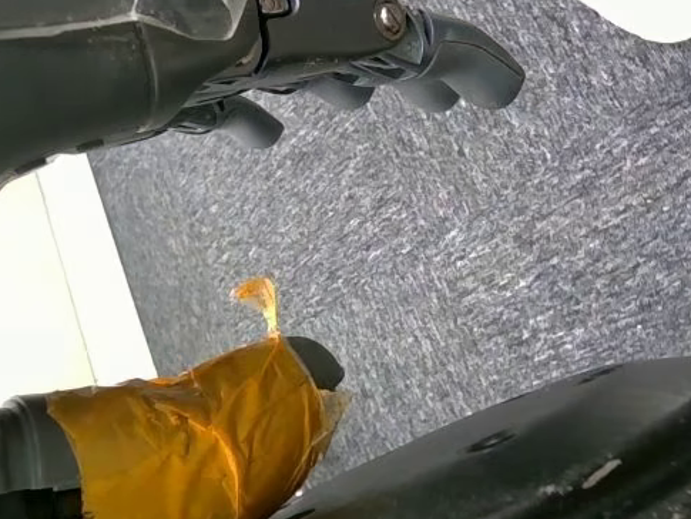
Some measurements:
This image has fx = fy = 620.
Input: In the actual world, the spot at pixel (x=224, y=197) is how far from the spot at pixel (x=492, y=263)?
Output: roughly 53.5 centimeters
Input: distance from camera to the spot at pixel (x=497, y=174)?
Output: roughly 67.9 centimeters
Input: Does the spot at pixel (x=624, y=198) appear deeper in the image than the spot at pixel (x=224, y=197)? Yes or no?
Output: no
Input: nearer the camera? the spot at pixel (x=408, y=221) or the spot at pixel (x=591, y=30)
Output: the spot at pixel (x=591, y=30)
